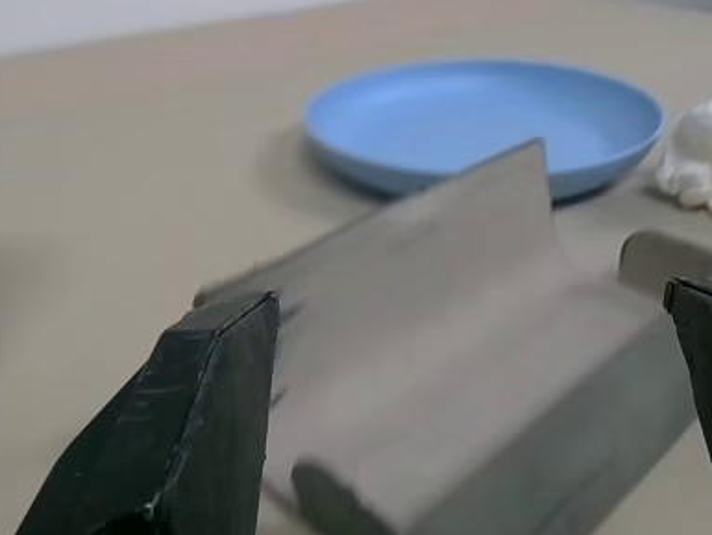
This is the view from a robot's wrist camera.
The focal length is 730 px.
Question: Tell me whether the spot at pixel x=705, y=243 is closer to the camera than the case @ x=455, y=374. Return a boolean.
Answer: False

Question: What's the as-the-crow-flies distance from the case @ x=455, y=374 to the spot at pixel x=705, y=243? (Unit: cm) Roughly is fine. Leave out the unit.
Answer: 14

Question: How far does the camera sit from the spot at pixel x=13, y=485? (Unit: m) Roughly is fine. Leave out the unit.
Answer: 0.21

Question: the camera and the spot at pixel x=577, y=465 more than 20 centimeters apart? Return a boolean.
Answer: False

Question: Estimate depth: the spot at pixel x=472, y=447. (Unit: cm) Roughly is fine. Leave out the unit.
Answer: 21

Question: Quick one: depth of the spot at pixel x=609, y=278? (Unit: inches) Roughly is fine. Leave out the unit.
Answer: 11

